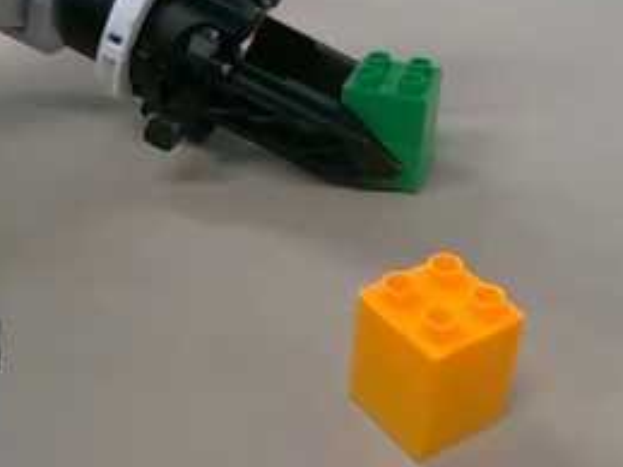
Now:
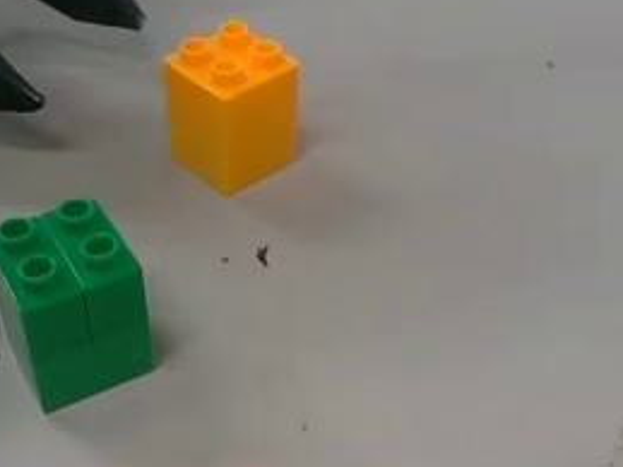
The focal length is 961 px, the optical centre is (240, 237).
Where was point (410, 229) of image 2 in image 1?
out of view
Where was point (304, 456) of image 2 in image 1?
out of view
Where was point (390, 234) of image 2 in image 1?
out of view
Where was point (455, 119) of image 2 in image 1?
out of view
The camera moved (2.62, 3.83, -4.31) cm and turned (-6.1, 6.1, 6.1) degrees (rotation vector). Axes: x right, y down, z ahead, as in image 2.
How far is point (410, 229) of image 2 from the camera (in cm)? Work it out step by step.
Same point in image 1: out of view, so can't triangulate
Depth ≈ 28.1 cm
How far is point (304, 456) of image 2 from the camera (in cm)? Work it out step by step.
Same point in image 1: out of view, so can't triangulate
Depth ≈ 22.1 cm
